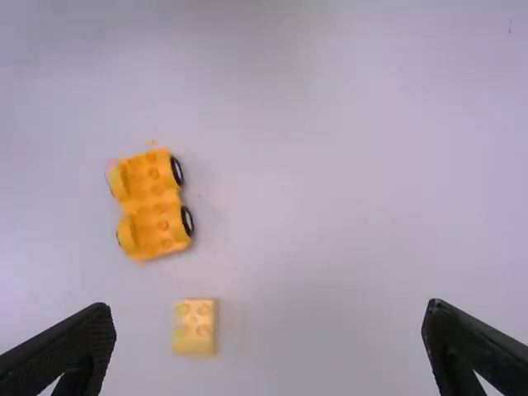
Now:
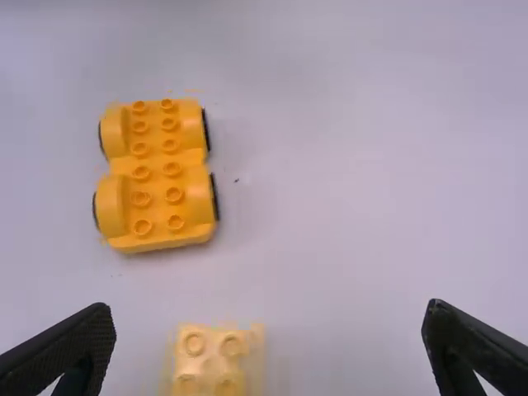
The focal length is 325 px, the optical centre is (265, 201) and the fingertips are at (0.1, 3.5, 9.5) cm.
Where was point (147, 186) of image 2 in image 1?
[146, 220]
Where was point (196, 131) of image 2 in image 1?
[170, 176]
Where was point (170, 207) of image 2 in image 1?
[161, 233]
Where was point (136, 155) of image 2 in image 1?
[136, 198]
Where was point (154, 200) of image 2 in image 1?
[151, 229]
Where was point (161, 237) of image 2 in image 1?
[159, 251]
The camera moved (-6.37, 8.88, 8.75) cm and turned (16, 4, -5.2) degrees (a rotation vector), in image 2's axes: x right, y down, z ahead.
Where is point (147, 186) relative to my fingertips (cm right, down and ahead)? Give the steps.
Match in image 1: (146, 220)
Lens distortion: small
Without the rotation = (146, 220) rotated by (-16, -4, 5.2) degrees = (106, 304)
Shift in y = 304 − 186 = 118 px
Pixels from centre = 304 − 201 = 103 px
Depth = (focal length × move down − pixels from centre × move ahead) ÷ shift = (325 × 8.88 − 103 × 8.75) ÷ 118 = (2886 − 901.25) ÷ 118 = 1984.75 ÷ 118 = 16.8 cm
Right of the camera = (x − centre x) × depth ÷ focal length = (147 − 265) × 16.8 ÷ 325 = -6.1 cm
Down from the camera = (y − centre y) × depth ÷ focal length = (186 − 201) × 16.8 ÷ 325 = -0.8 cm
Offset = (right, down, depth) − fingertips = (-6.1, -0.8, 16.8) − (0.1, 3.5, 9.5) = (-6.2, -4.3, 7.3) cm
Between the fingers? no
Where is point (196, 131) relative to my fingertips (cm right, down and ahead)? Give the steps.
Match in image 1: (170, 176)
Lens distortion: small
Without the rotation = (170, 176) rotated by (-16, -4, 5.2) degrees = (142, 258)
Shift in y = 258 − 131 = 127 px
Pixels from centre = 258 − 201 = 57 px
Depth = (focal length × move down − pixels from centre × move ahead) ÷ shift = (325 × 8.88 − 57 × 8.75) ÷ 127 = (2886 − 498.75) ÷ 127 = 2387.25 ÷ 127 = 18.8 cm
Right of the camera = (x − centre x) × depth ÷ focal length = (196 − 265) × 18.8 ÷ 325 = -4.0 cm
Down from the camera = (y − centre y) × depth ÷ focal length = (131 − 201) × 18.8 ÷ 325 = -4.0 cm
Offset = (right, down, depth) − fingertips = (-4.0, -4.0, 18.8) − (0.1, 3.5, 9.5) = (-4.1, -7.5, 9.3) cm
Between the fingers? no
